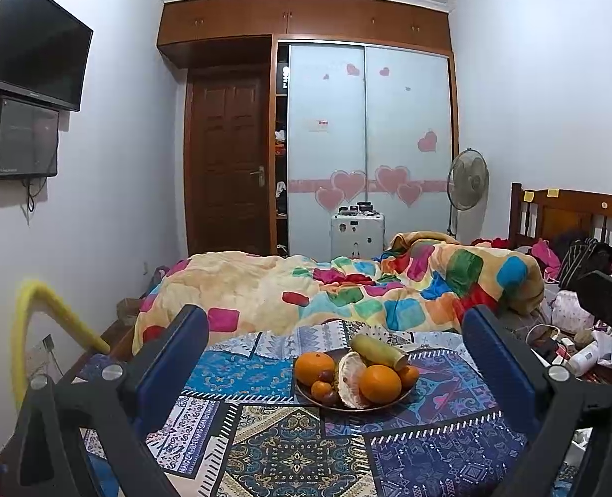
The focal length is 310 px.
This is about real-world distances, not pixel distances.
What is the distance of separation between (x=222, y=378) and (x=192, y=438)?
16.2 cm

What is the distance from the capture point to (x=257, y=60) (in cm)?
251.5

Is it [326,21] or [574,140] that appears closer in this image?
[574,140]

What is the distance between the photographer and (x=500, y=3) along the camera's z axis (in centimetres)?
129.0

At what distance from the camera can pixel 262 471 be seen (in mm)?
302

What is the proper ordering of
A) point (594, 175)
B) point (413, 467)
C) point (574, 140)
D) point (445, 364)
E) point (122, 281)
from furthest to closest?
point (122, 281) → point (574, 140) → point (594, 175) → point (445, 364) → point (413, 467)

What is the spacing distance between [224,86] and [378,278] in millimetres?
2470

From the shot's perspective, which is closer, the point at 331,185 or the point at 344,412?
the point at 344,412

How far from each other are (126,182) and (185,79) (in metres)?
1.459

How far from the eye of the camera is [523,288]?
0.771 m

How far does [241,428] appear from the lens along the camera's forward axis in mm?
384

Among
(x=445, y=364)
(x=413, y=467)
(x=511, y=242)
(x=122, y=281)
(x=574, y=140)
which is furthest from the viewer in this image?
(x=122, y=281)

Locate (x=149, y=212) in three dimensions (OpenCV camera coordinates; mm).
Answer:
(-1273, -260, 2246)

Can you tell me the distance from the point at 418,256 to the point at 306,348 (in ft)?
2.201

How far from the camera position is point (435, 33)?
6.709ft

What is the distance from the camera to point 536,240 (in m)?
1.403

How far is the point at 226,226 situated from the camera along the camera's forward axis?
9.672 ft

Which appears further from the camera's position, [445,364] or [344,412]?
[445,364]

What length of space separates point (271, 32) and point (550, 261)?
97.79 inches

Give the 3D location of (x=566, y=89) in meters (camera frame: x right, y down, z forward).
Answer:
(1.346, -0.802, 0.999)

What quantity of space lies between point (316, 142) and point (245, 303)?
67.43 inches

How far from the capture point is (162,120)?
7.772 ft

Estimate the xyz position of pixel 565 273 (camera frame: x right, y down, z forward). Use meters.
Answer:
(1.074, 0.138, 0.948)
